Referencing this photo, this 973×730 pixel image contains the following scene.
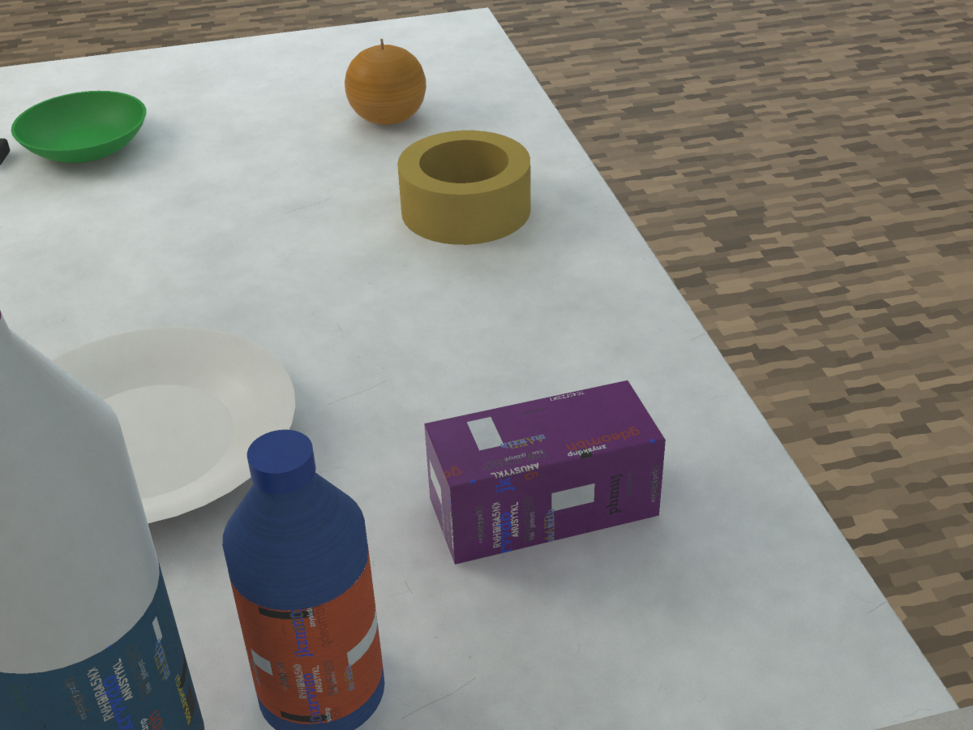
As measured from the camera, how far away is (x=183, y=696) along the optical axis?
1.818 feet

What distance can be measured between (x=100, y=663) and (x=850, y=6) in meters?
3.578

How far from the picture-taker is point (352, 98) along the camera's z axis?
45.61 inches

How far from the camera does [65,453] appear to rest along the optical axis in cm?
44.5

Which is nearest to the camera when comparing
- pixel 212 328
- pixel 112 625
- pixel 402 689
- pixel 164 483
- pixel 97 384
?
pixel 112 625

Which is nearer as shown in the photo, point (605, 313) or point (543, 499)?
point (543, 499)

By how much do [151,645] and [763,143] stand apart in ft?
8.730

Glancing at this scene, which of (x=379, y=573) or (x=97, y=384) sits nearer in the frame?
(x=379, y=573)

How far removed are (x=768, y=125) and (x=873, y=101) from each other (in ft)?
1.032

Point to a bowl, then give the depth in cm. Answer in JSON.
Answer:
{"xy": [79, 126], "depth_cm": 119.1}

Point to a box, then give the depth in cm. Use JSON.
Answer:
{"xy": [543, 470], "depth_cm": 70.3}

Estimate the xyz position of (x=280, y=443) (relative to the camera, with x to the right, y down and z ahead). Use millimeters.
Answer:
(-95, 36, 559)

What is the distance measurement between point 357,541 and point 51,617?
0.506 feet

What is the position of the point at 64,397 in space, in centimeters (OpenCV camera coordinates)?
(-15.7, 1.2, 45.2)

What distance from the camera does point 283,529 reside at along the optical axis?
0.557 meters

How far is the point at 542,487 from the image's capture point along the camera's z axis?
0.712 m

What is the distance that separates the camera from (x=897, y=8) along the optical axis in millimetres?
3602

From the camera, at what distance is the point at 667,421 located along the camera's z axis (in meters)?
0.828

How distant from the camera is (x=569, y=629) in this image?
689 mm
